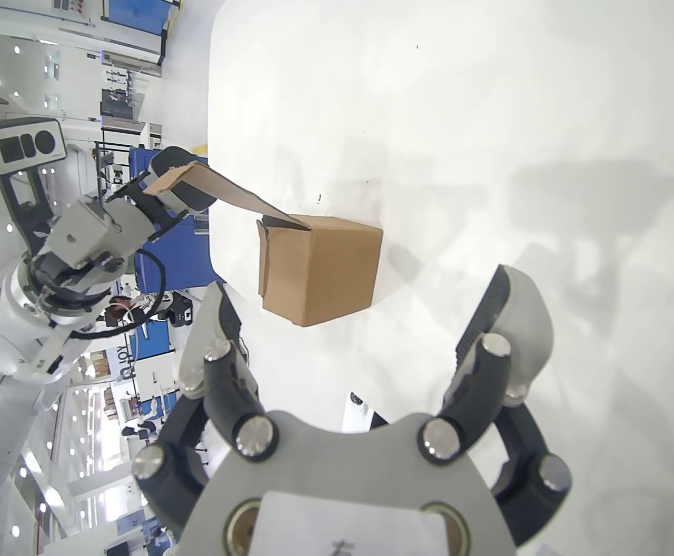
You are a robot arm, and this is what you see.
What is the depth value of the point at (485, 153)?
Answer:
6.5 inches.
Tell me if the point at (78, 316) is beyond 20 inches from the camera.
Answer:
No.
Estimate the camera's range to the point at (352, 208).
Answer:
10.2 inches.
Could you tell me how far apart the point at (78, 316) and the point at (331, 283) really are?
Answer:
8.9 inches.
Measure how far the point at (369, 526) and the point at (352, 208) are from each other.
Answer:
9.4 inches.
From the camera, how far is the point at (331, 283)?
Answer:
8.1 inches.
